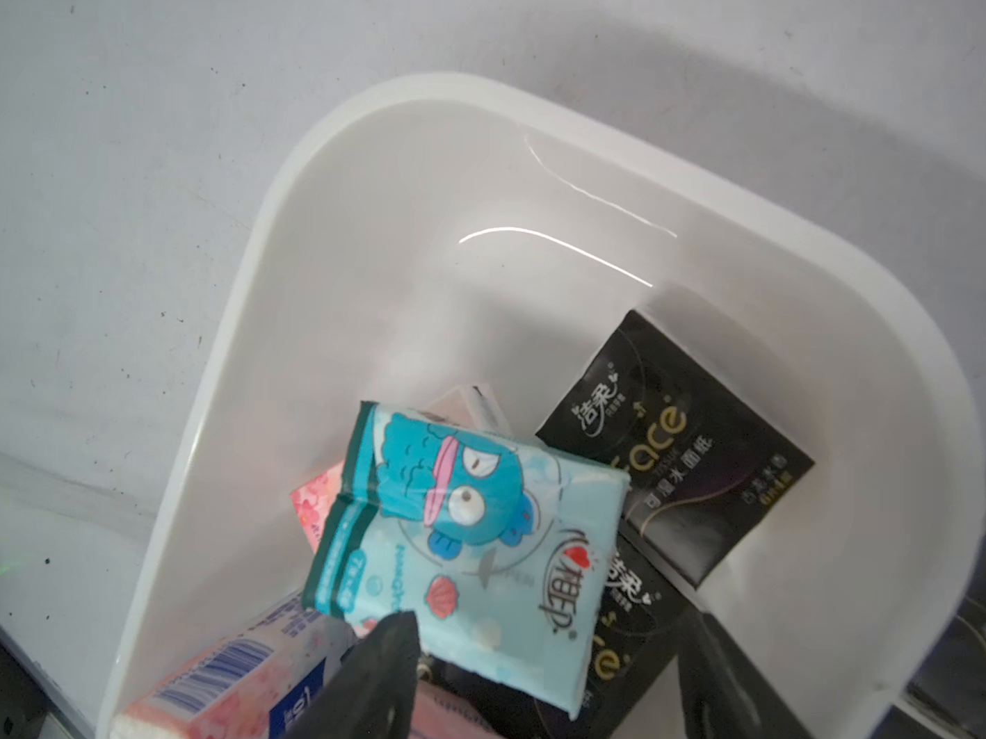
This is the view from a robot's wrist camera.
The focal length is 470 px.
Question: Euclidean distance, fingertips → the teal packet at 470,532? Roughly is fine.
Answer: About 3 cm

